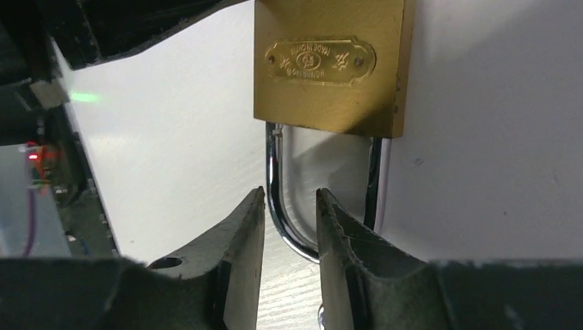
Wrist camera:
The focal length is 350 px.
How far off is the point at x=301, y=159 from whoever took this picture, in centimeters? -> I'd say 15.7 cm.
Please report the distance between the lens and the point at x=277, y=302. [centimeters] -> Around 18.5 cm.
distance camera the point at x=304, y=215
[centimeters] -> Around 16.2 cm.
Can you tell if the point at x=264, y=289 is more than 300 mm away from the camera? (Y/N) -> N
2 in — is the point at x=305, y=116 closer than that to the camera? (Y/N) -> N
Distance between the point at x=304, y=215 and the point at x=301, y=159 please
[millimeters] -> It's about 26 mm.
